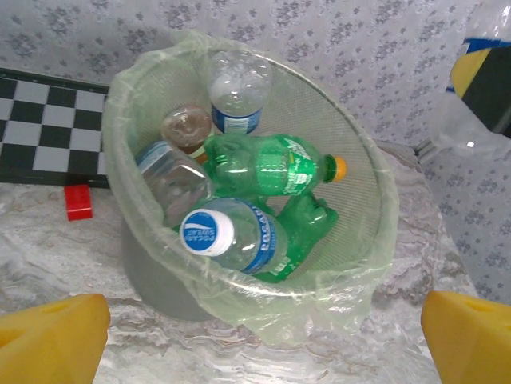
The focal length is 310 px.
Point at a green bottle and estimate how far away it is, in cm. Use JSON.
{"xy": [277, 164], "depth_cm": 29.6}
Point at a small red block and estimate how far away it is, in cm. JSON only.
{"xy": [78, 207], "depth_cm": 44.7}
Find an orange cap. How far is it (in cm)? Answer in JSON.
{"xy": [341, 170], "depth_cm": 35.2}
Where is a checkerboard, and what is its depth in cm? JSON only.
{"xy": [50, 116], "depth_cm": 47.0}
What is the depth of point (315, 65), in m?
0.644
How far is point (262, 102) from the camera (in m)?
0.319
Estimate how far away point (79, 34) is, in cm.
51.8
